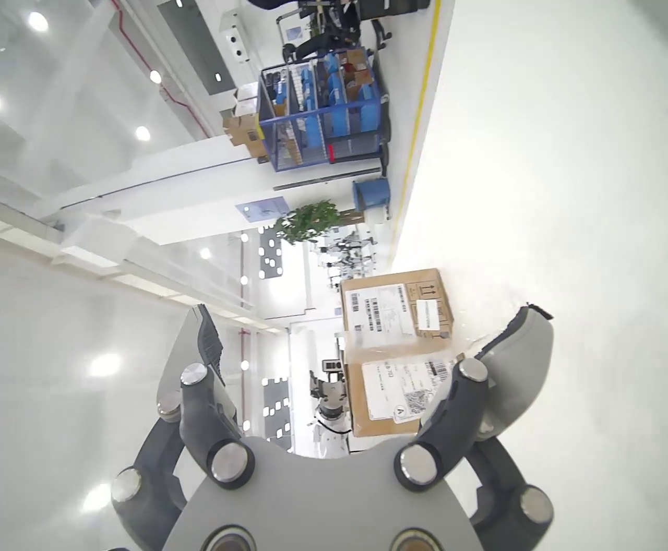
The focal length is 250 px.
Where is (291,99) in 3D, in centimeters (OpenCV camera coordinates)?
(-46.7, -223.8, 311.1)

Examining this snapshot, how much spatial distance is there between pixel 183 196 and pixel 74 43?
2678mm

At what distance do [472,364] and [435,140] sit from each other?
38.5 centimetres

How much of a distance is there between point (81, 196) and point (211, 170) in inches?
68.30

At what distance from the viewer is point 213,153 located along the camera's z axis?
3.529m

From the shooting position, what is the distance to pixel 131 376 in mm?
3641

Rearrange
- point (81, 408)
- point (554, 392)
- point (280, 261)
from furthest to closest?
1. point (280, 261)
2. point (81, 408)
3. point (554, 392)

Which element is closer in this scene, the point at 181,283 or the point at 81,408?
the point at 81,408

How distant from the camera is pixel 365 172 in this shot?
340.0 cm

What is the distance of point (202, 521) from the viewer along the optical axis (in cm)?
5.2

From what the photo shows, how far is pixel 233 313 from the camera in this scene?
5.247 m

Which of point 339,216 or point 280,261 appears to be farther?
point 280,261

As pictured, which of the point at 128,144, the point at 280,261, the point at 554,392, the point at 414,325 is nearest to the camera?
the point at 554,392

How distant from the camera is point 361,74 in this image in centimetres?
302.8

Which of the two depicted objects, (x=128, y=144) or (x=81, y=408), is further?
(x=128, y=144)

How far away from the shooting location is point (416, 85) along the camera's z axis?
6.695ft

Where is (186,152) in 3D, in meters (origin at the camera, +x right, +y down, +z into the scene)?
(-2.052, -1.817, 3.596)

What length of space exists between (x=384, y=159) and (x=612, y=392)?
3657 millimetres

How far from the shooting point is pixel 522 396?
0.076 meters

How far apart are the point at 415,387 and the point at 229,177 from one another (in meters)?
3.743

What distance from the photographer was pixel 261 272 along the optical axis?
664.9 centimetres

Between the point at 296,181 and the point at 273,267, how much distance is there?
139.42 inches

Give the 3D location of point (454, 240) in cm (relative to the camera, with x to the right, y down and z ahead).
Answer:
(18.0, -5.4, 36.5)
